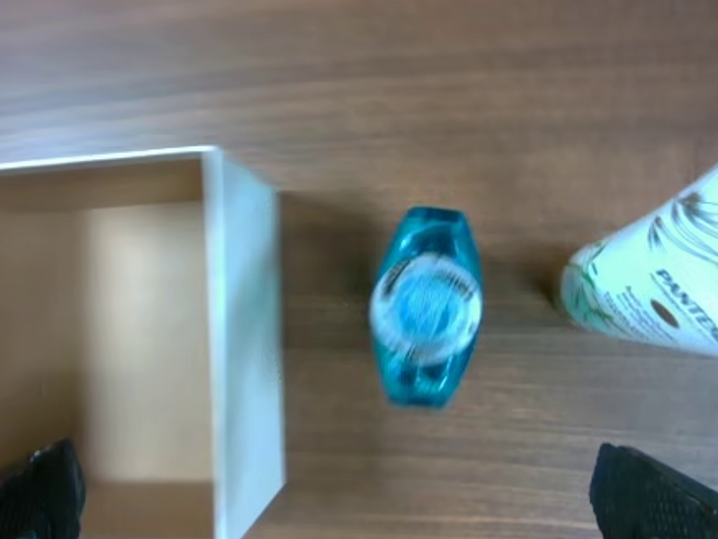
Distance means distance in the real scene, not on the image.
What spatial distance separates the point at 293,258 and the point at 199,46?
6.26 inches

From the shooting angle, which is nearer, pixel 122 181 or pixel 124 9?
pixel 122 181

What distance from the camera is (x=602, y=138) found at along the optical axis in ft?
1.04

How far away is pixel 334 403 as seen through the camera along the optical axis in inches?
12.93

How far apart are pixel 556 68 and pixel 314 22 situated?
15.5 centimetres

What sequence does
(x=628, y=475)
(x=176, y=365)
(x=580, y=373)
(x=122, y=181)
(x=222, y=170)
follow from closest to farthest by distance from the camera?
(x=628, y=475) < (x=222, y=170) < (x=122, y=181) < (x=580, y=373) < (x=176, y=365)

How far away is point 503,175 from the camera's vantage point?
0.32m

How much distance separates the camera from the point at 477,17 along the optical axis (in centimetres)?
33.3

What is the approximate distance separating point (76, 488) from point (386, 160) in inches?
10.77

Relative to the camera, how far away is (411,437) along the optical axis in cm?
32.1

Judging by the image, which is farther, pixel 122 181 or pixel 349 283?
pixel 349 283

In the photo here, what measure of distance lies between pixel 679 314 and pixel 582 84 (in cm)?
20.1

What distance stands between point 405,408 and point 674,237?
0.658 feet

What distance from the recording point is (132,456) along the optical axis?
0.34m

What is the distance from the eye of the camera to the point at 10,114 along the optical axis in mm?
373

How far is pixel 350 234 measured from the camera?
33.4 cm

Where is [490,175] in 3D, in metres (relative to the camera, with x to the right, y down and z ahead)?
(0.080, -0.057, 0.325)

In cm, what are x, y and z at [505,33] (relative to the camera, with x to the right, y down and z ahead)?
(9.0, -14.6, 33.0)

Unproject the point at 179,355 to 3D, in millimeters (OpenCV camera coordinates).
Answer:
(-116, 56, 344)

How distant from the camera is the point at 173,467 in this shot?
339 millimetres

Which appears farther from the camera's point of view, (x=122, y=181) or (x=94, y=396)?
(x=94, y=396)

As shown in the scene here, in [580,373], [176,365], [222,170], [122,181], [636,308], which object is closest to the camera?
[636,308]

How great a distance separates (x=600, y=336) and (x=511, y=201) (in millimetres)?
94
